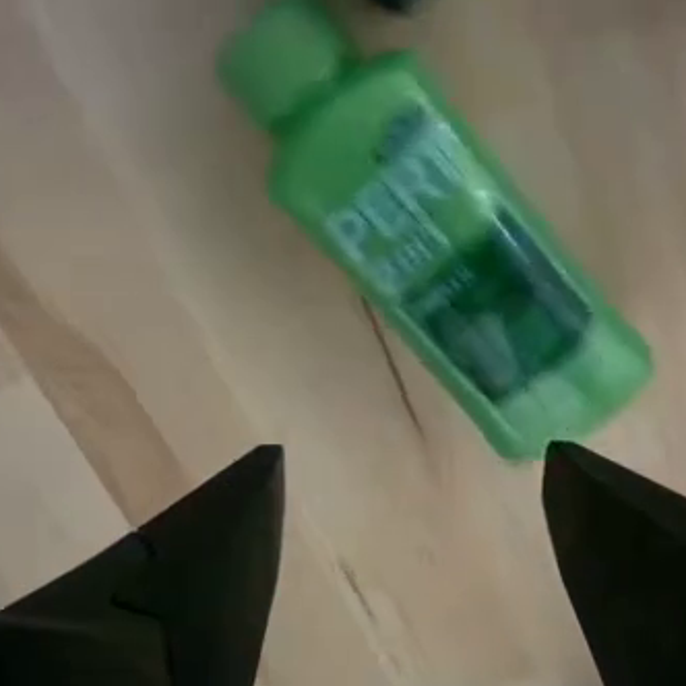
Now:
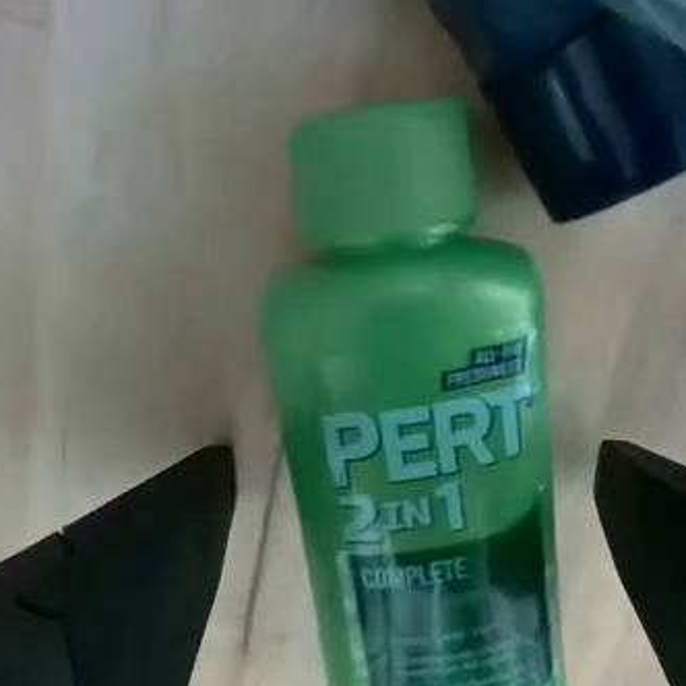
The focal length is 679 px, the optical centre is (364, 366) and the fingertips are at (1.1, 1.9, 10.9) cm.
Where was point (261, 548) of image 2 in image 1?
[385, 353]
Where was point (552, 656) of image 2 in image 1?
[577, 291]
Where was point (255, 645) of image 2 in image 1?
[423, 423]
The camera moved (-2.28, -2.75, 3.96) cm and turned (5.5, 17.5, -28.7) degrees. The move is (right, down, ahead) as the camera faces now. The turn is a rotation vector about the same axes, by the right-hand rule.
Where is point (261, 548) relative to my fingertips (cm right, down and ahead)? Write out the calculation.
In image 1: (385, 353)
Lens distortion: small
With the camera's turn undone = (385, 353) rotated by (-5.5, -17.5, 28.7) degrees = (169, 376)
Disparity in y = 376 − 548 = -172 px
Pixels from centre = 376 − 366 = 10 px
Depth = (focal length × move down − pixels from centre × move ahead) ÷ disparity = (679 × (-2.75) − 10 × 3.96) ÷ (-172) = (-1867.25 − 39.6) ÷ (-172) = -1906.85 ÷ (-172) = 11.1 cm
Right of the camera = (x − centre x) × depth ÷ focal length = (261 − 364) × 11.1 ÷ 679 = -1.7 cm
Down from the camera = (y − centre y) × depth ÷ focal length = (548 − 366) × 11.1 ÷ 679 = 3.0 cm
Offset = (right, down, depth) − fingertips = (-1.7, 3.0, 11.1) − (1.1, 1.9, 10.9) = (-2.8, 1.1, 0.2) cm
Between the fingers? maybe
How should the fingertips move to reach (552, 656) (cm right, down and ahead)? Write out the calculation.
In image 1: (577, 291)
Lens distortion: small
With the camera's turn undone = (577, 291) rotated by (-5.5, -17.5, 28.7) degrees = (364, 413)
Disparity in y = 413 − 656 = -243 px
Pixels from centre = 413 − 366 = 47 px
Depth = (focal length × move down − pixels from centre × move ahead) ÷ disparity = (679 × (-2.75) − 47 × 3.96) ÷ (-243) = (-1867.25 − 186.12) ÷ (-243) = -2053.37 ÷ (-243) = 8.5 cm
Right of the camera = (x − centre x) × depth ÷ focal length = (552 − 364) × 8.5 ÷ 679 = 2.4 cm
Down from the camera = (y − centre y) × depth ÷ focal length = (656 − 366) × 8.5 ÷ 679 = 3.6 cm
Offset = (right, down, depth) − fingertips = (2.4, 3.6, 8.5) − (1.1, 1.9, 10.9) = (1.3, 1.7, -2.4) cm
Between the fingers? maybe
